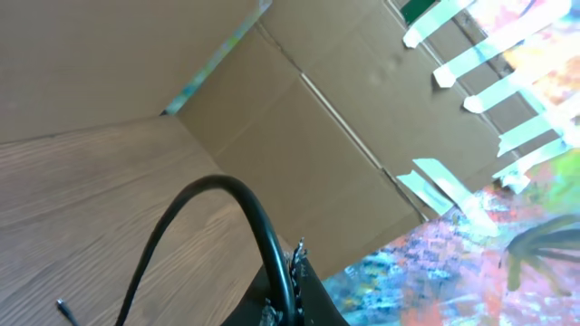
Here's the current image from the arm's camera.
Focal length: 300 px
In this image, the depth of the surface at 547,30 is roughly 731mm.
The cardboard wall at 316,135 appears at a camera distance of 943mm.
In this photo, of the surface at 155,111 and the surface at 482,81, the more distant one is the surface at 155,111.
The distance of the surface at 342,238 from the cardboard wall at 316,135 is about 370mm.
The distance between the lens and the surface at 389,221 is 960mm.
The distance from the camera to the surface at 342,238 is 1017mm.
